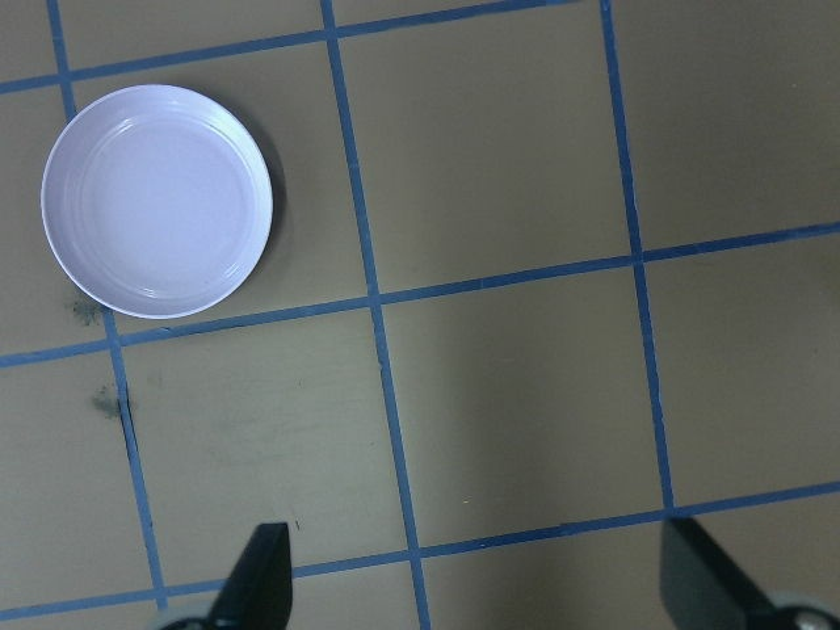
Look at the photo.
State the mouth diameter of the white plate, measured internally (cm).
about 18.8 cm
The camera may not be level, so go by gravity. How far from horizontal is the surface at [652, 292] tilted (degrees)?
about 0°
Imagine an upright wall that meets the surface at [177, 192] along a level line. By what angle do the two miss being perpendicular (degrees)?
about 0°
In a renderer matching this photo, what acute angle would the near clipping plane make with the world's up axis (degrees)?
about 86°
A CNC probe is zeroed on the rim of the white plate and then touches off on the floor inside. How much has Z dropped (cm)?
about 2.1 cm
